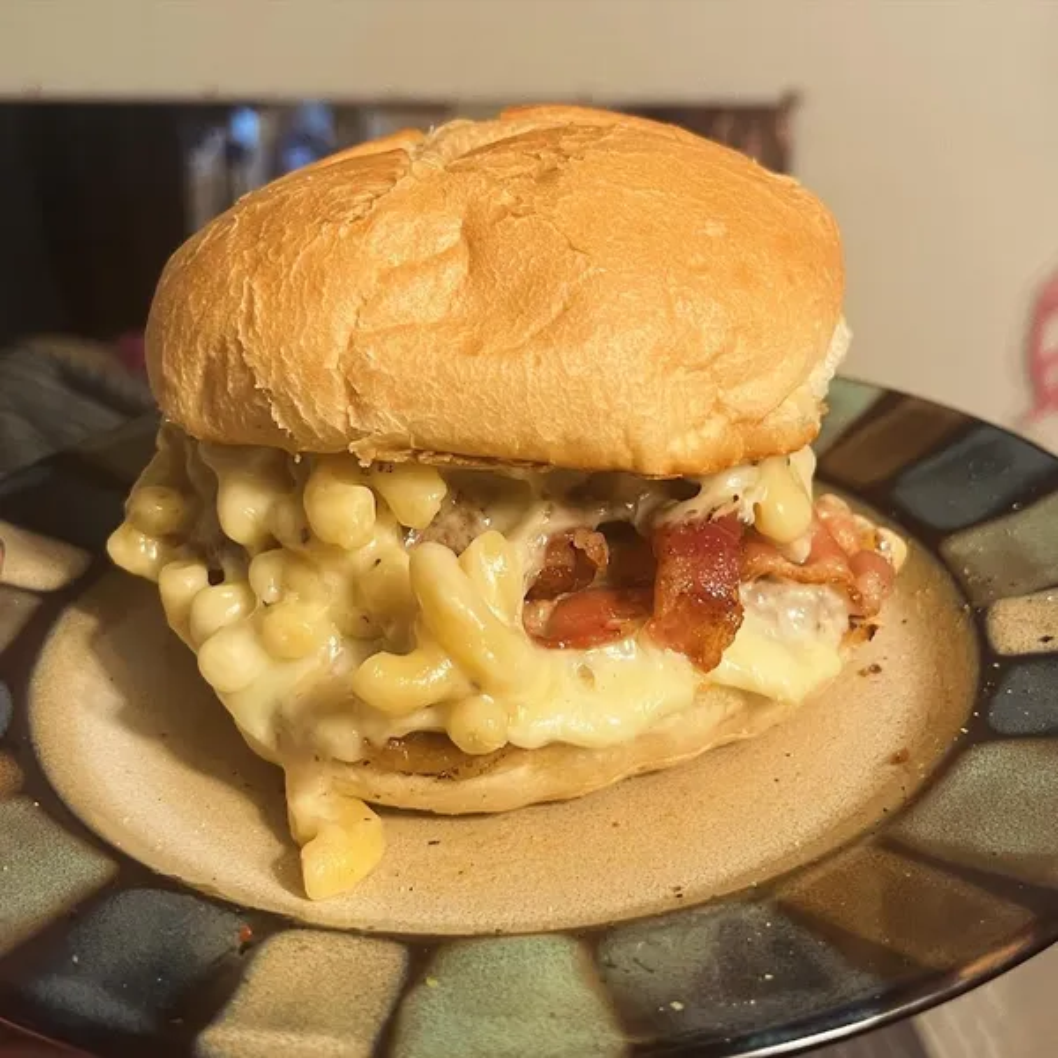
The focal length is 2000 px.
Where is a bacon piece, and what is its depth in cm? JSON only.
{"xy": [697, 588], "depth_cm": 31.3}
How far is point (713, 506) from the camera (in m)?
0.318
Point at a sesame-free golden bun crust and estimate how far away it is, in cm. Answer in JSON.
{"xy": [512, 302], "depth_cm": 30.0}
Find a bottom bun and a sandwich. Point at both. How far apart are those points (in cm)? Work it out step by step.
Bottom bun: pixel (554, 760), depth ≈ 31.3 cm
Sandwich: pixel (498, 466), depth ≈ 30.3 cm
Offset across the image ≈ 4.7 cm
Depth offset = 31.3 − 30.3 = 1.0 cm
Distance = √(offset across the image² + depth offset²) = √(4.7² + 1.0²) = 4.8 cm
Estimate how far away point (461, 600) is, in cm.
29.4
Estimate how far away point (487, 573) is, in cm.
30.2
